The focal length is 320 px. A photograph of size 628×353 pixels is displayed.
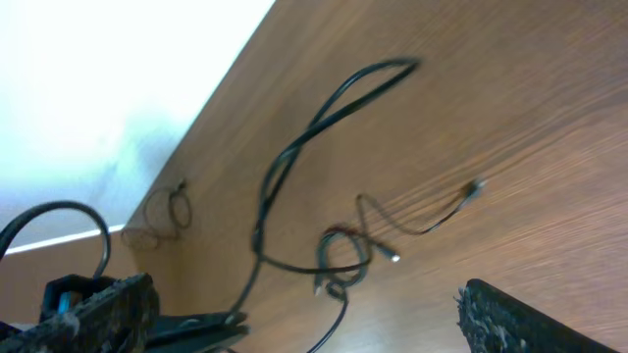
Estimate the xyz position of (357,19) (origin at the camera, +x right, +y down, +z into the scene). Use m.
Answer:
(0.064, -0.218, 0.440)

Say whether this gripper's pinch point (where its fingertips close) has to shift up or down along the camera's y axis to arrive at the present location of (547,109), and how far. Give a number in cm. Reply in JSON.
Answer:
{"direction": "up", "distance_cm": 10.2}

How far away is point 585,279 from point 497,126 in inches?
6.84

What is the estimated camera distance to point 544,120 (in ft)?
1.045

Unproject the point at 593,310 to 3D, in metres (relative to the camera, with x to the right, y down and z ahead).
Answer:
(0.277, 0.132, 0.310)

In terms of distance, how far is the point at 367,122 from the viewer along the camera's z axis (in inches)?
17.56

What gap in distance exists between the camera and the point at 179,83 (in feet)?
2.033

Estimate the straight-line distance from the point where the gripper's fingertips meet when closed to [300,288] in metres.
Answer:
0.498

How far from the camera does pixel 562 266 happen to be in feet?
1.053

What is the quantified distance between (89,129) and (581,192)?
76.6 cm

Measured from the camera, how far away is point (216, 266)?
0.731 metres

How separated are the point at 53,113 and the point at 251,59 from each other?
1.164 feet

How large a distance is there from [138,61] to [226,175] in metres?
0.261

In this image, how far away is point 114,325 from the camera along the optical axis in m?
0.075

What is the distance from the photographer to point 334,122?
1.580ft

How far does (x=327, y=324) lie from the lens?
532mm

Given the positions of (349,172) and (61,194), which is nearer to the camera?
(349,172)

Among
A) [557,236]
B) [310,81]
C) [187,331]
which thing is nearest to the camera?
[187,331]

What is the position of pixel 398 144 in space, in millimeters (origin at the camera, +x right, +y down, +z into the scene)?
(116, -42, 421)

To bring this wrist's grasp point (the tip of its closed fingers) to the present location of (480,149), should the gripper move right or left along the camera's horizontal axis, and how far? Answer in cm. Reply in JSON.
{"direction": "right", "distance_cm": 19.1}

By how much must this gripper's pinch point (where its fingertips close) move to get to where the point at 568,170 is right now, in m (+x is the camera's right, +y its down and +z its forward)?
(0.254, -0.041, 0.215)

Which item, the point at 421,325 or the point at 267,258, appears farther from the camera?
the point at 267,258

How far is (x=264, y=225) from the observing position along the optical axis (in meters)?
0.607

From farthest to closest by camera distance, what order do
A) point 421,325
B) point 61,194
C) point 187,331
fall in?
point 61,194 > point 421,325 > point 187,331

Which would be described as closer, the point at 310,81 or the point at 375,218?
the point at 375,218

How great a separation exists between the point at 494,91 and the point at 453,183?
4.38 inches

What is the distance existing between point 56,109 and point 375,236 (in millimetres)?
574
